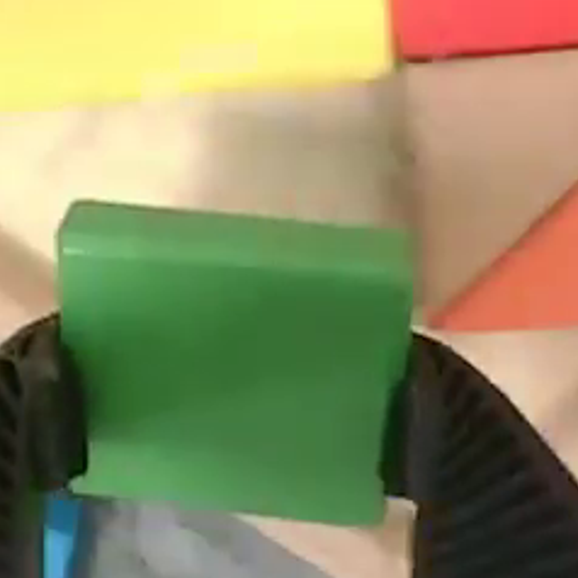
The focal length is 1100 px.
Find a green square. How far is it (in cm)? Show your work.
Location: (239, 346)
Endpoints: (68, 349), (399, 380)
Size in the image = sqrt((399 - 68)^2 + (380 - 349)^2) = 332 px
Real size ≈ 3.3 cm
Depth = focal length * real size / size in the image = 1100 * 3.3 / 332 = 10.9 cm
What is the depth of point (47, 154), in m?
0.133
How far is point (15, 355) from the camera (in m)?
0.108
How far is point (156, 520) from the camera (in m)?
0.161
